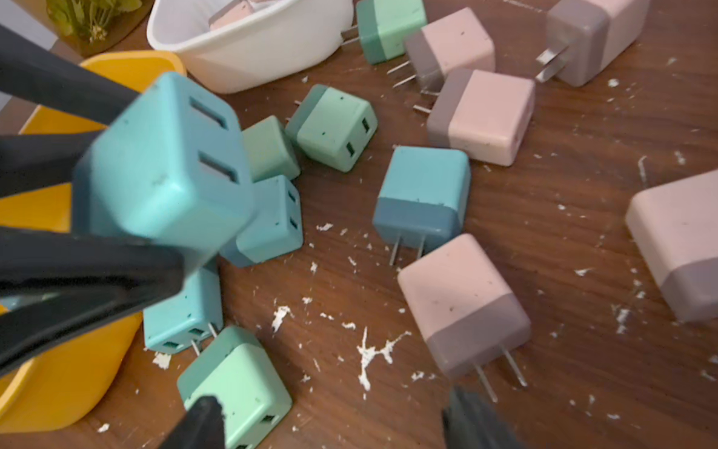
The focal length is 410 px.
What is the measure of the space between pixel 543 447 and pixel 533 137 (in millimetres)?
147

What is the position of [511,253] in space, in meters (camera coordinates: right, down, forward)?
(0.077, 0.013, 0.219)

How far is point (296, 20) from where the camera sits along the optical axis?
0.28m

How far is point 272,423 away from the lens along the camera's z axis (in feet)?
0.70

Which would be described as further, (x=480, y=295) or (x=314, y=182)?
(x=314, y=182)

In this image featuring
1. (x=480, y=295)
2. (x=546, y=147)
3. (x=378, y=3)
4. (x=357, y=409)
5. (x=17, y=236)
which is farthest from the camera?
(x=378, y=3)

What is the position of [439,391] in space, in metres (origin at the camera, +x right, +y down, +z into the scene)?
(0.037, 0.072, 0.203)

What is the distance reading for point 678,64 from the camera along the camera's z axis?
0.762ft

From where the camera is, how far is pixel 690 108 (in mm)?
220

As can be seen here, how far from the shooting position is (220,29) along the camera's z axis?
269 mm

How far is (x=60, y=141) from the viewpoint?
0.419ft

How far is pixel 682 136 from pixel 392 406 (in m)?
0.19

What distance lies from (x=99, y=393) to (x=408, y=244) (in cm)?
20.6

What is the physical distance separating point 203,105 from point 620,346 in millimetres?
189

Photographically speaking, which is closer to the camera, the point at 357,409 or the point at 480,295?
the point at 480,295

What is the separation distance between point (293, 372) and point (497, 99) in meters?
0.18

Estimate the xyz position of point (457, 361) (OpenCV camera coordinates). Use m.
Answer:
(0.040, 0.052, 0.181)

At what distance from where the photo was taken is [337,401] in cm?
21.6

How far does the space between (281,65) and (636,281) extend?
0.25m

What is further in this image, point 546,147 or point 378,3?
point 378,3

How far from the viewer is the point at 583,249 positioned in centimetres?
20.9

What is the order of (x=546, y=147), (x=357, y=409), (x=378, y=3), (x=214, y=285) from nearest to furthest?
(x=357, y=409), (x=546, y=147), (x=214, y=285), (x=378, y=3)

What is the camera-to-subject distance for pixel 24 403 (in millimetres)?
204
